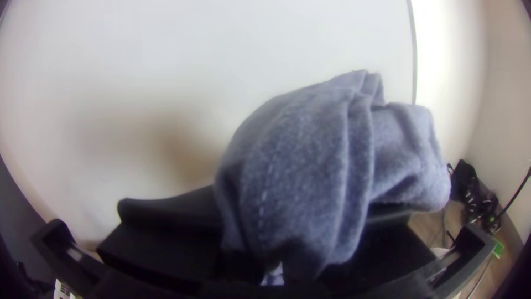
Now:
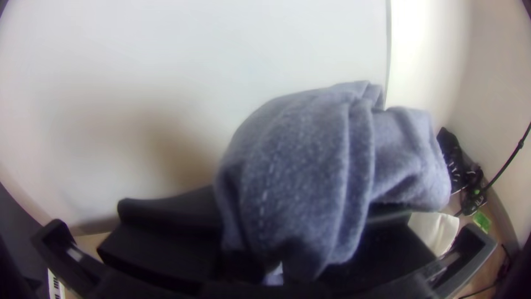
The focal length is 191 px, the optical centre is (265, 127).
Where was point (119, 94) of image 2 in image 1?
[167, 134]
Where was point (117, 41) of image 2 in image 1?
[169, 84]
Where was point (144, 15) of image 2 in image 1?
[198, 62]
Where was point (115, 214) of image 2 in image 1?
hidden
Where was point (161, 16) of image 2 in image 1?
[216, 66]
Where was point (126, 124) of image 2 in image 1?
[171, 162]
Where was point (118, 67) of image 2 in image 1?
[168, 109]
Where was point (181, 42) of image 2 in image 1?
[235, 94]
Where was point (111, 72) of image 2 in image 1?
[160, 113]
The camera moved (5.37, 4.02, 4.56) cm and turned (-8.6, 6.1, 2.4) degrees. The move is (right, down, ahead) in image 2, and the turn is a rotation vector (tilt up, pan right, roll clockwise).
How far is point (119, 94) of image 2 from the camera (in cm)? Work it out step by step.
Same point in image 1: (167, 134)
Lens distortion: too large to triangulate
Estimated depth ≈ 31.6 cm
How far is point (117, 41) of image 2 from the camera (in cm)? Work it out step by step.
Same point in image 1: (169, 84)
Lens distortion: too large to triangulate
Estimated depth ≈ 25.3 cm
